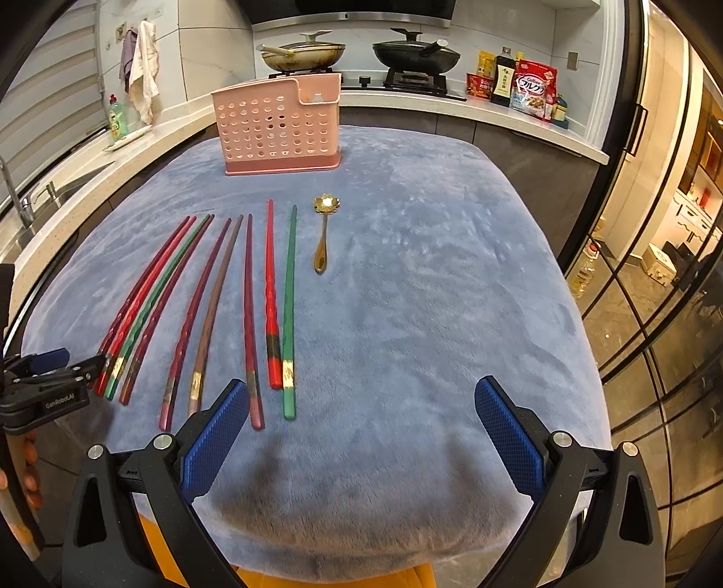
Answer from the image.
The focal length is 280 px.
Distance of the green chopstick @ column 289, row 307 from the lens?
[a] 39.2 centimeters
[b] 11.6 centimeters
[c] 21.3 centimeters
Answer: [c]
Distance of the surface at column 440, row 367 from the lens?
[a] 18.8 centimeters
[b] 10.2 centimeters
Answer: [a]
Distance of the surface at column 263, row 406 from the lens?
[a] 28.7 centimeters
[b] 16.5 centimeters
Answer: [b]
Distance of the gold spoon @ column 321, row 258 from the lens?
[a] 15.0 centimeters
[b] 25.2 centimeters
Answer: [b]
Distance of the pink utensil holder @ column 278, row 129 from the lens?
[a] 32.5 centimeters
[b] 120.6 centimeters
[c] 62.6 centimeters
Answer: [a]
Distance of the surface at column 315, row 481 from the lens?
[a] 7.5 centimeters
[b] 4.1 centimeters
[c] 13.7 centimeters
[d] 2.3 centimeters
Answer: [c]
